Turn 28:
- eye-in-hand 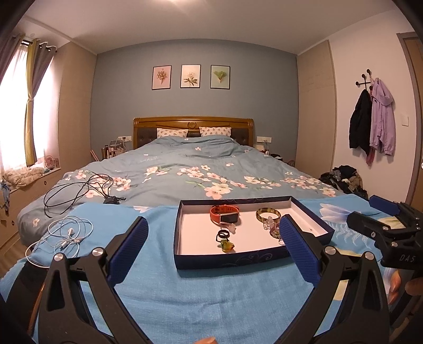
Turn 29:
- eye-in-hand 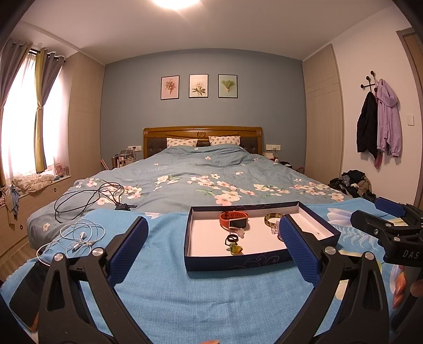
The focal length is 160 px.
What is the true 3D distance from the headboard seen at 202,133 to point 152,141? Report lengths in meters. around 0.752 metres
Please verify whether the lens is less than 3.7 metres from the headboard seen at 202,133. yes
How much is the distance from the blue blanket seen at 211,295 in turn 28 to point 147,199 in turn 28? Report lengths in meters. around 0.450 metres
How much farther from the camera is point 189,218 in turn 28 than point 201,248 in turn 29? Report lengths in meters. 0.083 metres
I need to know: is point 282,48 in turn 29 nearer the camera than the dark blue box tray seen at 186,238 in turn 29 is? no
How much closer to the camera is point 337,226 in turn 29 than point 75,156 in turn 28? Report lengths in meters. 1.544 metres
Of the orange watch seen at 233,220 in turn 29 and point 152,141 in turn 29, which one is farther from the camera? point 152,141 in turn 29
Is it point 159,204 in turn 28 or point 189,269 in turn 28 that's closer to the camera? point 189,269 in turn 28
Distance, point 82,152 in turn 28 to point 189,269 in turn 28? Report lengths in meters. around 2.807 metres
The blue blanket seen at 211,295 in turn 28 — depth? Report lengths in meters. around 0.164 metres
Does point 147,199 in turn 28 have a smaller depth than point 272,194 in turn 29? yes
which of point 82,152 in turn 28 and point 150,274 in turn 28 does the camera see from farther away point 82,152 in turn 28
